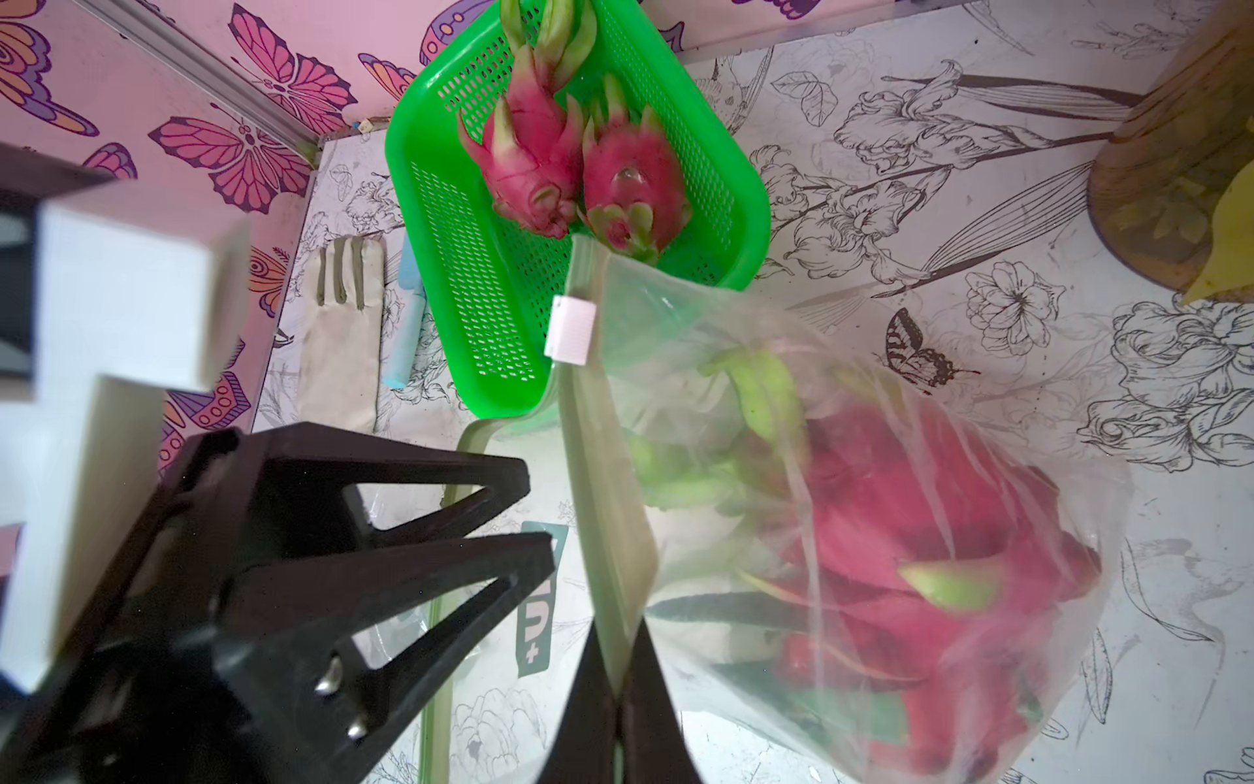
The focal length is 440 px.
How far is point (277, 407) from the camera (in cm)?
58.5
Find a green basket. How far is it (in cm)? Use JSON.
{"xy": [494, 270], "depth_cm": 46.5}
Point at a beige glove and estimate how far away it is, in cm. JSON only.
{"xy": [337, 390], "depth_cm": 53.8}
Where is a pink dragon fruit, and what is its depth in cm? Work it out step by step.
Location: (637, 216)
Edges: (584, 169), (681, 169)
Size in pixels = 681 - 584 = 97 px
Real size ≈ 7.7 cm
Distance from the camera = focal length × real size / size in pixels = 440 × 7.7 / 97 = 34.9 cm
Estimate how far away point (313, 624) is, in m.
0.093
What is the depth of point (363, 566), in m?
0.106
